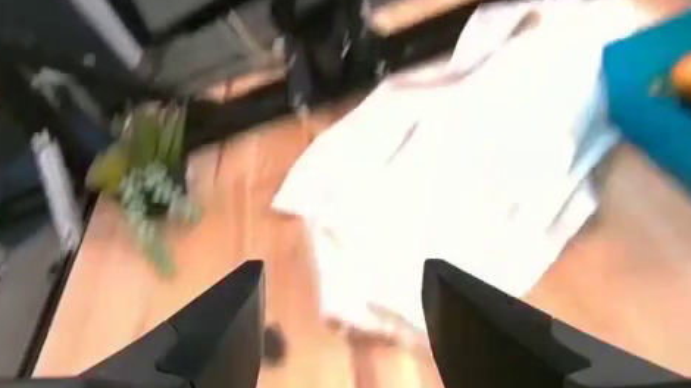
[request] If you measured from the camera, would the point at (413, 327) or the point at (407, 80) be closer?
[reply] point at (413, 327)
[request] Of the point at (635, 219) and the point at (19, 346), which sits deeper in the scene?
[reply] point at (19, 346)
[request] Need to know the nearer one: the point at (528, 252) or the point at (678, 99).
[reply] point at (528, 252)
[request] Work out how far the point at (46, 30) is from the camera's viewpoint. (Unit: inches) No need to be exact. Digits only.
[reply] 110
[request] Based on this photo, what's the distance between the point at (678, 99) and the point at (413, 327) in inches? No need to be exact. Digits only.
[reply] 11
[request] how far is the point at (407, 80) from the point at (19, 346) in real life
(Unit: inches) No need to be exact. Digits only.
[reply] 20
